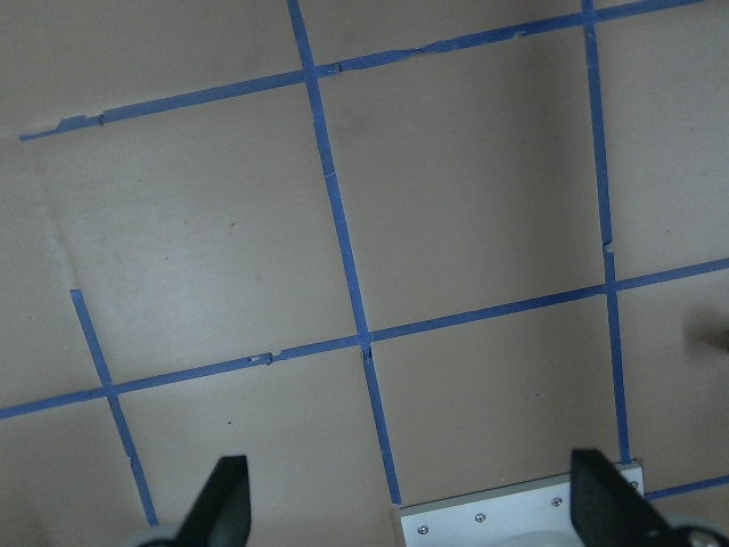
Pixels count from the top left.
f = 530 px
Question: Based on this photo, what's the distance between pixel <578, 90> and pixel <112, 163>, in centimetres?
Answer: 40.7 centimetres

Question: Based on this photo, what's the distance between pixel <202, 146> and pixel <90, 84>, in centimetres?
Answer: 10.1 centimetres

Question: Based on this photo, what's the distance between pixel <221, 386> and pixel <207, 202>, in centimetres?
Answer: 17.8 centimetres

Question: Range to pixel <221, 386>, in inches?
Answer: 20.1 inches

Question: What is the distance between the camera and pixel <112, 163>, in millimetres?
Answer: 455 millimetres

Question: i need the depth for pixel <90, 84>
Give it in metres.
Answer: 0.439 metres

